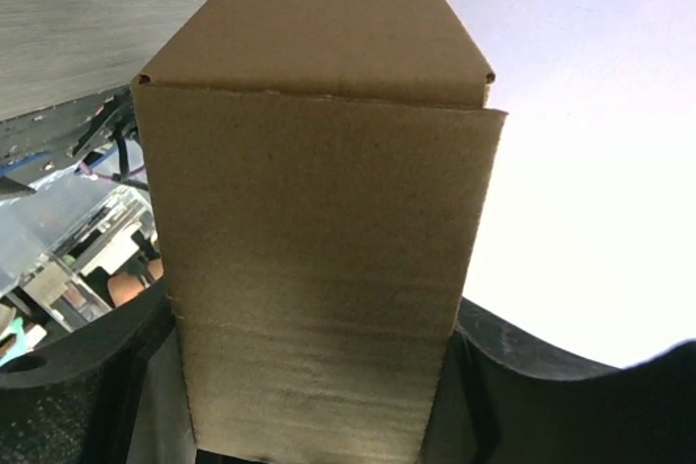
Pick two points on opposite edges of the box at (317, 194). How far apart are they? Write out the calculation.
Actual size ≈ 5.5 cm
Endpoints: (144, 152), (475, 232)
Apparent size = √((475 - 144)² + (232 - 152)²) = 341 px
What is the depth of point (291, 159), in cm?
7.9
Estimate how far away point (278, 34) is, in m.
0.088
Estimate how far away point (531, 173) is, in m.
0.757
